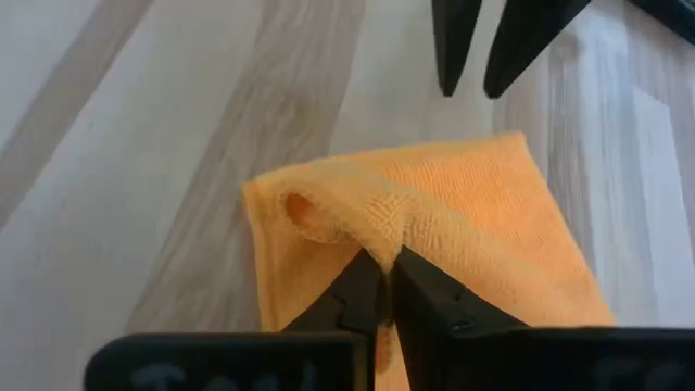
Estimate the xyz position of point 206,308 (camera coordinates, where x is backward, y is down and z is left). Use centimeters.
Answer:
(-11.7, 3.7, 4.7)

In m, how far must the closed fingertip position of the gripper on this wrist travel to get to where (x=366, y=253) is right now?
0.015

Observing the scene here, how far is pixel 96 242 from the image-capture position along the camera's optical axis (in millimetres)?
111

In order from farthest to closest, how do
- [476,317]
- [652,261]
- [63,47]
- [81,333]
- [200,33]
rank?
1. [652,261]
2. [200,33]
3. [63,47]
4. [81,333]
5. [476,317]

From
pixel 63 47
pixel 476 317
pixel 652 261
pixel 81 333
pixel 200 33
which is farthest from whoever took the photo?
pixel 652 261

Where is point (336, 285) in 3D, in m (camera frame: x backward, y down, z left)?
(-0.076, 0.019, 0.003)

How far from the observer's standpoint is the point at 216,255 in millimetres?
123

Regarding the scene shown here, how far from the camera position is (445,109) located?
0.607 feet

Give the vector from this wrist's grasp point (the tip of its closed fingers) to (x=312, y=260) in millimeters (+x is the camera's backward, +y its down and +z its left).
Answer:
(-21, 5, 24)

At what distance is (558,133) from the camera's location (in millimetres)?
215

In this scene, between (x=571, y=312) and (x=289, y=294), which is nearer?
(x=289, y=294)

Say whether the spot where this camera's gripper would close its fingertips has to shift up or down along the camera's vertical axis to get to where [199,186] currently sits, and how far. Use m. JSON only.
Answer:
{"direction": "up", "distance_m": 0.022}

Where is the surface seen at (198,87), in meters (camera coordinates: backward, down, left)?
(-0.138, -0.043, 0.059)

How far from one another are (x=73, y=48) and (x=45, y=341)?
9.9 centimetres

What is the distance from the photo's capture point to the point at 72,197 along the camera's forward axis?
4.41 inches

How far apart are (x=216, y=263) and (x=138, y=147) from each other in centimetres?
5.0

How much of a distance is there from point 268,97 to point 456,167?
0.295 feet

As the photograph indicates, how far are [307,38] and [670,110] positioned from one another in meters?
0.296

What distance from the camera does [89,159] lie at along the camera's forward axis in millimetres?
117

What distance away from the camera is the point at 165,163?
0.412 feet

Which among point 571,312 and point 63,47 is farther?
point 571,312

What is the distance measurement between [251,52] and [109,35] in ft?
0.172

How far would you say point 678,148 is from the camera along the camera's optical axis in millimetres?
263

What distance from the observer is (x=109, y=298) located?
10.8 centimetres

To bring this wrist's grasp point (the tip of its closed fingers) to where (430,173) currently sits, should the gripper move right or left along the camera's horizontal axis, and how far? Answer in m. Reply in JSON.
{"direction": "right", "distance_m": 0.026}

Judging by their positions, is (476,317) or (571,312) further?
(571,312)

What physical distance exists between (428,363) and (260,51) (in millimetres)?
140
